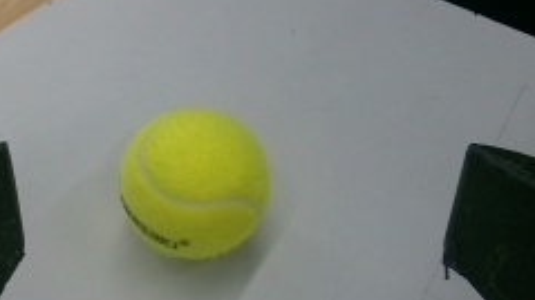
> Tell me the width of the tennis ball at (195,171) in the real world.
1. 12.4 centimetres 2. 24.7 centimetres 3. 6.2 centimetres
3
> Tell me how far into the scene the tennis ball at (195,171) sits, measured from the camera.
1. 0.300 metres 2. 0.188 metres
2
